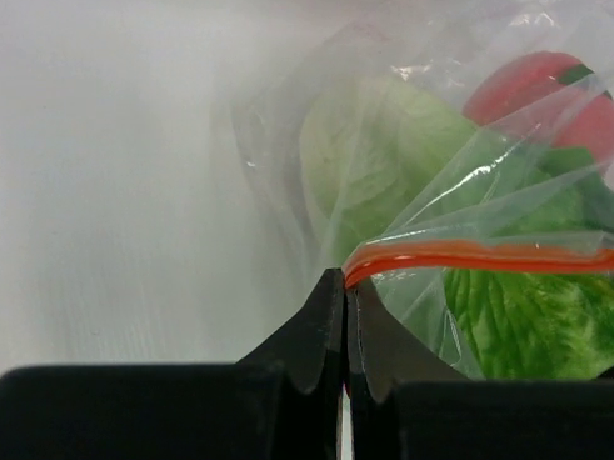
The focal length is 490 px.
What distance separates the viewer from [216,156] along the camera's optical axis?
274 mm

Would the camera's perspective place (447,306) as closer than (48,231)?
Yes

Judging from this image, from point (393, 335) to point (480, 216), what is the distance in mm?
98

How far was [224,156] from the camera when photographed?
27.6 cm

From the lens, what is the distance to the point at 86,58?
25.4 centimetres

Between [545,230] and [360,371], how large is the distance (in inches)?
5.14

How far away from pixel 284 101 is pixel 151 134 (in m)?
0.080

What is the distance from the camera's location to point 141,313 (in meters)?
0.250

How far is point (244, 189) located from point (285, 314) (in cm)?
7.4

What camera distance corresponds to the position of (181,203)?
0.264m

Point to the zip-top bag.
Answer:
[537, 6]

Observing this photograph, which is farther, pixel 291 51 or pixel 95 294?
pixel 291 51

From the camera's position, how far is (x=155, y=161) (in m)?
0.262

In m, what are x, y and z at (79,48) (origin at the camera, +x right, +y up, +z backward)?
(-0.115, 0.093, -0.253)

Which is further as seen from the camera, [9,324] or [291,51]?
[291,51]

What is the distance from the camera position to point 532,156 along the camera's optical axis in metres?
0.197

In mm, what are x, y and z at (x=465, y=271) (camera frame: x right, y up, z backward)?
(57, -15, -172)

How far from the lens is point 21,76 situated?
0.793 feet
